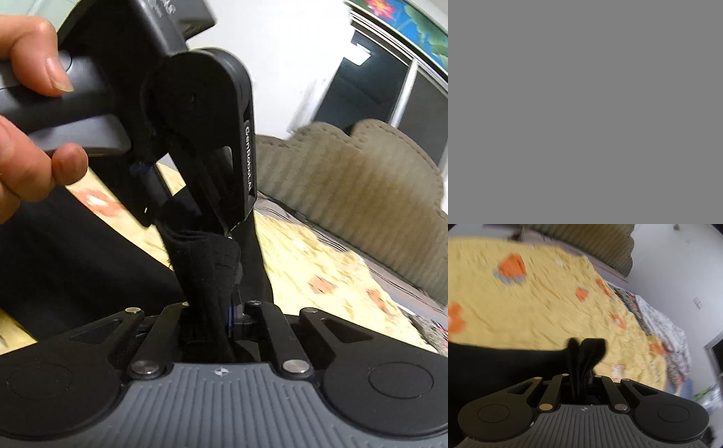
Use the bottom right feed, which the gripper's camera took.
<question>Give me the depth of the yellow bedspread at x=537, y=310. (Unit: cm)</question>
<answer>27.3 cm</answer>
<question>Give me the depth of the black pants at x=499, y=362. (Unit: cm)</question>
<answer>16.1 cm</answer>
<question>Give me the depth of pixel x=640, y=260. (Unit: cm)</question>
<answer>161.3 cm</answer>
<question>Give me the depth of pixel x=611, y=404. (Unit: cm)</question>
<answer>6.4 cm</answer>
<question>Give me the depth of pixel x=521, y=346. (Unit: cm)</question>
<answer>20.5 cm</answer>
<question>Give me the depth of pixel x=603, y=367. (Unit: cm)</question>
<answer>30.5 cm</answer>
